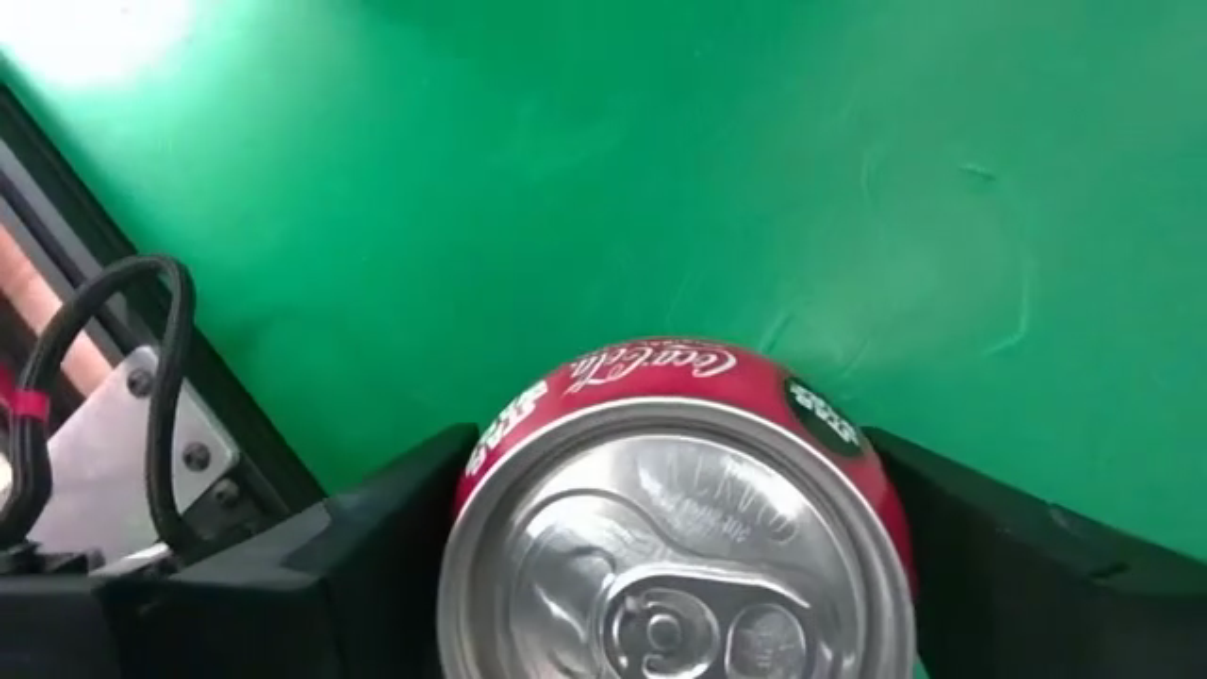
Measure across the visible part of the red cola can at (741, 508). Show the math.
Real span ≈ 5.8 cm
Edges: (455, 508), (900, 508)
Apparent span = 900 - 455 = 445 px
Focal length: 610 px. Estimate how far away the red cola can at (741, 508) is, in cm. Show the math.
Depth = focal length × real span / apparent span = 610 × 5.8 / 445 = 8.0 cm
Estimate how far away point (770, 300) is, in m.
0.186
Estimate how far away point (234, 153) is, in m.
0.209
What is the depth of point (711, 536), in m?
0.076
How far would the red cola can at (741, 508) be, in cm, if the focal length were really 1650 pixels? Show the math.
Depth = focal length × real span / apparent span = 1650 × 5.8 / 445 = 21.5 cm
